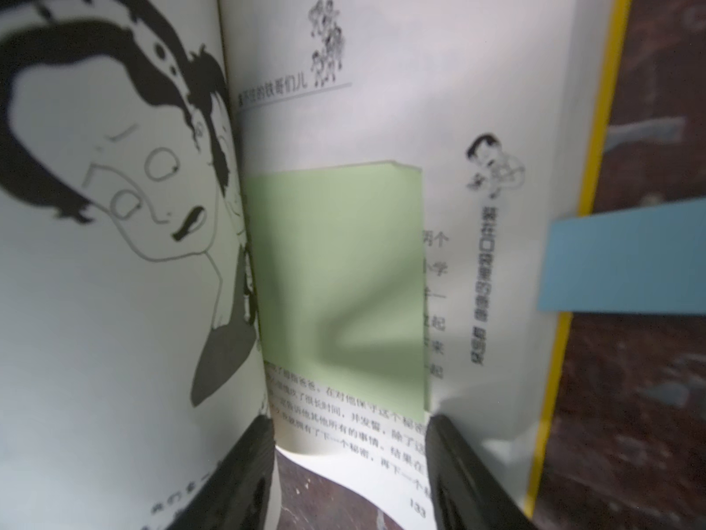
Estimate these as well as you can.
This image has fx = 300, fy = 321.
farther from camera (the green note at pixel (336, 284) vs the spot at pixel (390, 127)): The green note at pixel (336, 284)
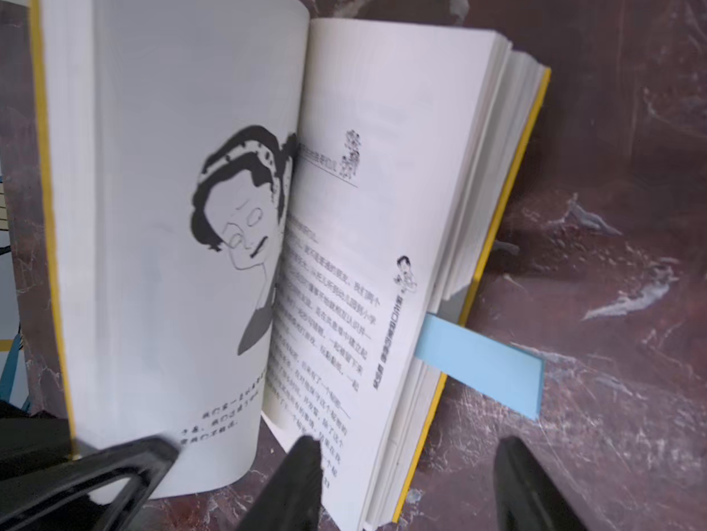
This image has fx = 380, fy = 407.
farther from camera (the spot at pixel (450, 128) vs the spot at pixel (583, 363)): The spot at pixel (583, 363)
